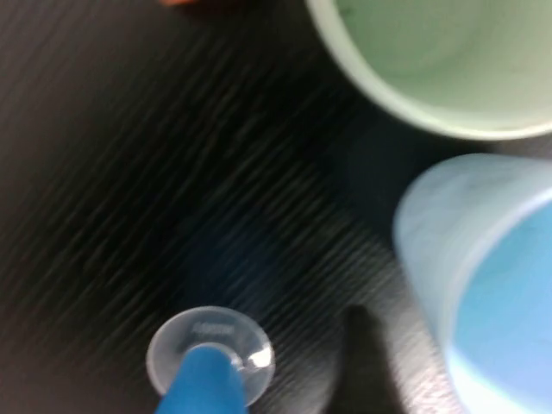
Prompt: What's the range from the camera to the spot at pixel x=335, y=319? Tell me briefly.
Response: It's roughly 23 cm from the lens.

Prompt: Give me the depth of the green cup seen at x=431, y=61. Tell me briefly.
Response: 19 cm.

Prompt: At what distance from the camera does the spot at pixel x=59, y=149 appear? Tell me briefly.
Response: Approximately 22 cm.

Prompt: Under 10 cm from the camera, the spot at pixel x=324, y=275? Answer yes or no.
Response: No

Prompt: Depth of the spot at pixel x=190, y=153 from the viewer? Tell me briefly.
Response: 21 cm from the camera.

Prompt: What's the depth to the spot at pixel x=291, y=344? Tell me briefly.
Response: It's roughly 24 cm from the lens.

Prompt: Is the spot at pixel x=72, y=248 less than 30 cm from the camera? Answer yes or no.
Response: Yes

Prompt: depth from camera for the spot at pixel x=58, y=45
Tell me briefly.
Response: About 21 cm from the camera.

